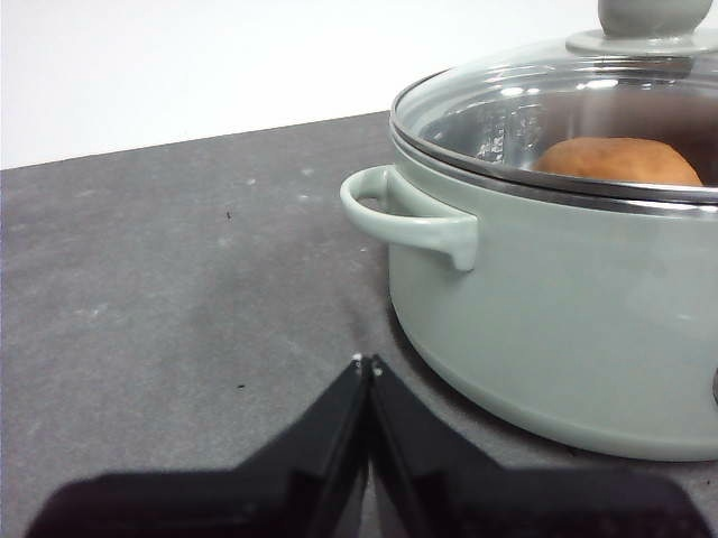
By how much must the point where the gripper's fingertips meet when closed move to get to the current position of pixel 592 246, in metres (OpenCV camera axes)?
(0.077, -0.035, 0.042)

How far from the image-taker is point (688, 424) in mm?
195

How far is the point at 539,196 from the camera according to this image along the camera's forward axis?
17.8 cm

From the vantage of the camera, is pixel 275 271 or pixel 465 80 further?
pixel 275 271

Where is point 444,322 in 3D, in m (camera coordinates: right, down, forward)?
(0.037, 0.025, 0.242)

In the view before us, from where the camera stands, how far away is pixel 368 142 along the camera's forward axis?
2.179ft

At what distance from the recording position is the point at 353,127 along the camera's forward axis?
0.728 m

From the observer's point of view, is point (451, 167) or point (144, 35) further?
point (144, 35)

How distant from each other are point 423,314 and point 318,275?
0.157 metres

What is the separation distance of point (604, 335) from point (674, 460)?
0.072 m

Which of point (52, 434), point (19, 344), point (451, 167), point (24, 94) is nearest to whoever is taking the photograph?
point (451, 167)

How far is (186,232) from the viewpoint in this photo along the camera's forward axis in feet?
1.581

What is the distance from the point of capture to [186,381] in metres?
0.308

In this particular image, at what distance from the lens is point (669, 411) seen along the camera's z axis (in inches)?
7.64

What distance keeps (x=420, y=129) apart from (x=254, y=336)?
17.2 centimetres

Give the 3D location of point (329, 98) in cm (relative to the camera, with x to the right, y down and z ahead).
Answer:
(-5.8, -25.9, 76.9)

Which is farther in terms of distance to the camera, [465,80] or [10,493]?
[465,80]

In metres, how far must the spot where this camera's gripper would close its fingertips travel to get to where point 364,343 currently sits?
0.195

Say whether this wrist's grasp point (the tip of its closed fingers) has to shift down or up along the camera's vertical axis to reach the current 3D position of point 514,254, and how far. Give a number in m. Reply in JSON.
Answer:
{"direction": "up", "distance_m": 0.033}

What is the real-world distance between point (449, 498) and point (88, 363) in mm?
336

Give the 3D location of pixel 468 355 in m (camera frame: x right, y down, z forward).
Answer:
(0.047, 0.040, 0.238)

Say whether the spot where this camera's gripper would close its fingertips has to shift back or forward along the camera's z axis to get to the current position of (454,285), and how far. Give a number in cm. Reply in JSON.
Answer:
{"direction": "forward", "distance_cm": 9.1}

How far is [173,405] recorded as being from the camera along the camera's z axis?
293 millimetres

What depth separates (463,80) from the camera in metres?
0.324

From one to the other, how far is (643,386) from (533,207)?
8.0cm

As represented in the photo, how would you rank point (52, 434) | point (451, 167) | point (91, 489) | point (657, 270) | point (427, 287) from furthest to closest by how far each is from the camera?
point (52, 434) → point (427, 287) → point (451, 167) → point (657, 270) → point (91, 489)

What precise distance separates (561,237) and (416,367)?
149mm
